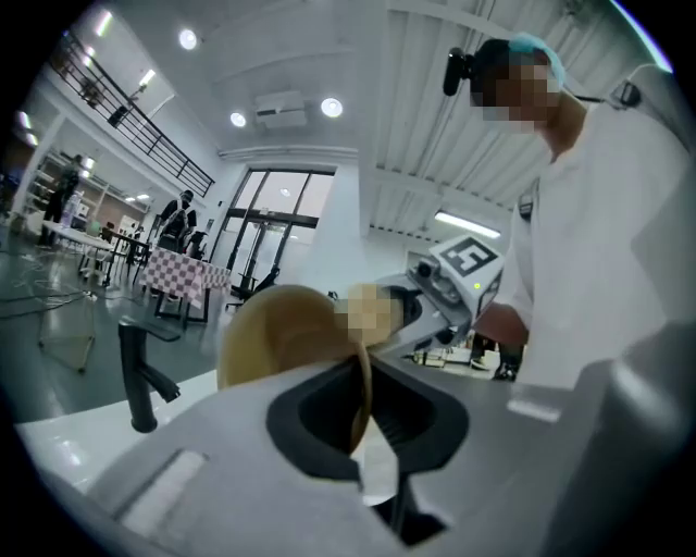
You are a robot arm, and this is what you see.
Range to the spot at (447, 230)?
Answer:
3.34 meters
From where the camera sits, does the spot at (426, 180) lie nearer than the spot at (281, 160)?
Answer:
yes
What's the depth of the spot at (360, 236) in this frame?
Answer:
4.15 meters
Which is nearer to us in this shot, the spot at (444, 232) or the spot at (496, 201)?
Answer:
the spot at (496, 201)
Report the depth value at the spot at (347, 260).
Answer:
4.07 meters
